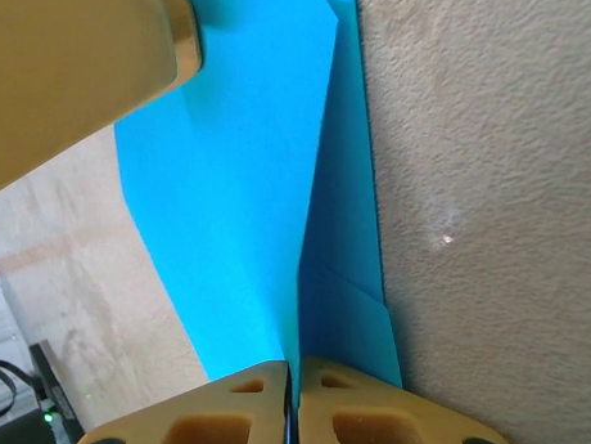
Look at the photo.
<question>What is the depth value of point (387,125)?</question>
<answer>7 cm</answer>
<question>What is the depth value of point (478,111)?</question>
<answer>6 cm</answer>
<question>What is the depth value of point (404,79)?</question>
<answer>6 cm</answer>
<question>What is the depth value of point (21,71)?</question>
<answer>7 cm</answer>
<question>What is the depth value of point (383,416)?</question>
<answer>7 cm</answer>
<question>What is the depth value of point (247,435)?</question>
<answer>7 cm</answer>
